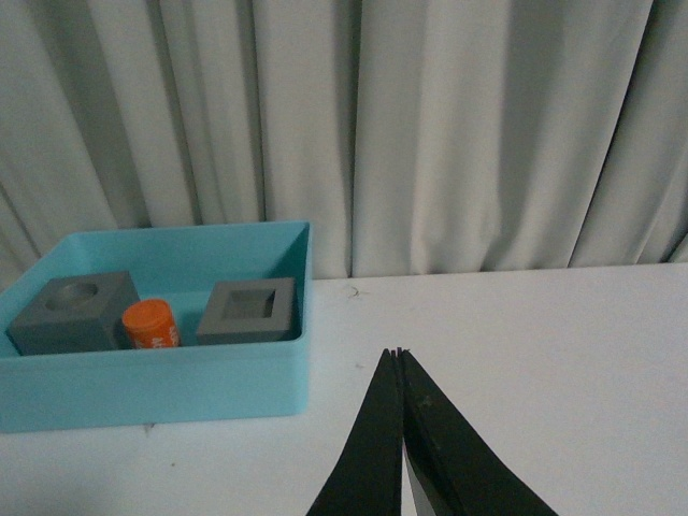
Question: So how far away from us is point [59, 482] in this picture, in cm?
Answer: 37.0 centimeters.

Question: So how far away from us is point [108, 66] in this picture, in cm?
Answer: 44.0 centimeters.

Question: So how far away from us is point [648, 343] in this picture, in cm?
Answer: 49.2 centimeters.

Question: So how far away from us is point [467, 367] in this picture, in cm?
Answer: 47.1 centimeters.

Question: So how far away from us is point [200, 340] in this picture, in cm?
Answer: 40.9 centimeters.

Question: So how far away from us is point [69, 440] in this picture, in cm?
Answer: 40.6 centimeters.

